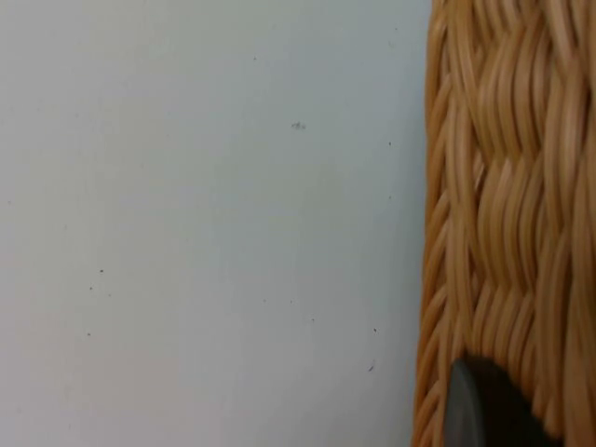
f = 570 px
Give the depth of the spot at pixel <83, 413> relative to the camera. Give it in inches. about 7.8 in
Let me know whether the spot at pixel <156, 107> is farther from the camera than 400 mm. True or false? false
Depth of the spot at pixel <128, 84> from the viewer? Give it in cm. about 20.2 cm
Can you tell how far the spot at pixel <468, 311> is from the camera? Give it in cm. about 14.7 cm
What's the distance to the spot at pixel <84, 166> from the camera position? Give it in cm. about 19.6 cm
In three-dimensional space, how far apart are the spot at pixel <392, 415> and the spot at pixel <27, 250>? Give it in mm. about 178 mm
